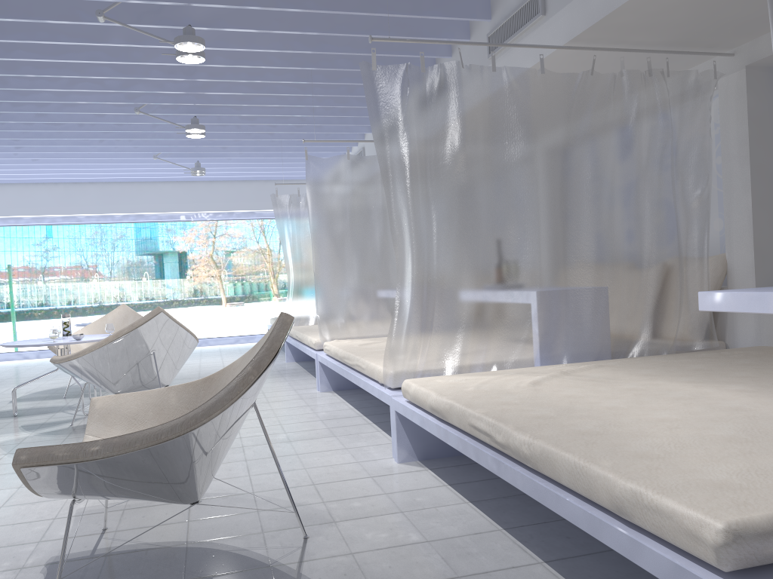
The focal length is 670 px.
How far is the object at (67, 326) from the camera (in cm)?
501.6
